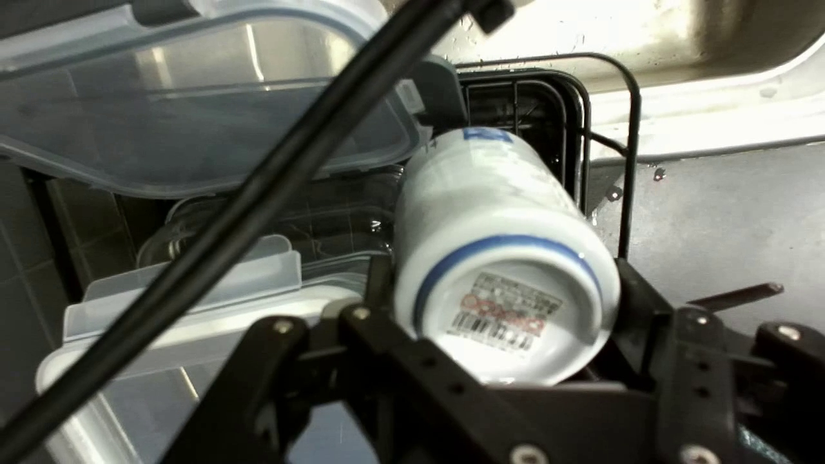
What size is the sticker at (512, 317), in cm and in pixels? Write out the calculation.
Actual span: about 2.7 cm
Opposite edges: (462, 300), (543, 328)
Apparent span = sqrt((543 - 462)^2 + (328 - 300)^2) = 86 px
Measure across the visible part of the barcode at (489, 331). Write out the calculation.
Actual span: about 2.6 cm
Opposite edges: (454, 319), (530, 346)
Apparent span = sqrt((530 - 454)^2 + (346 - 319)^2) = 81 px
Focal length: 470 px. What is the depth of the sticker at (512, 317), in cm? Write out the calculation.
Distance from the camera = focal length * actual span / apparent span = 470 * 2.7 / 86 = 14.8 cm
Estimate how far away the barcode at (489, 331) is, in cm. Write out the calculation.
Distance from the camera = focal length * actual span / apparent span = 470 * 2.6 / 81 = 15.1 cm
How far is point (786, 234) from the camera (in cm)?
32.0
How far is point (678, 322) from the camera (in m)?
0.12
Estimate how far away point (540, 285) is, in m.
0.14
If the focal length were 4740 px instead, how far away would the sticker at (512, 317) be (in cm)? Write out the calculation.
Distance from the camera = focal length * actual span / apparent span = 4740 * 2.7 / 86 = 148.8 cm
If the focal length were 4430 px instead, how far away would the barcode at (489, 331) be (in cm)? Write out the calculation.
Distance from the camera = focal length * actual span / apparent span = 4430 * 2.6 / 81 = 142.2 cm
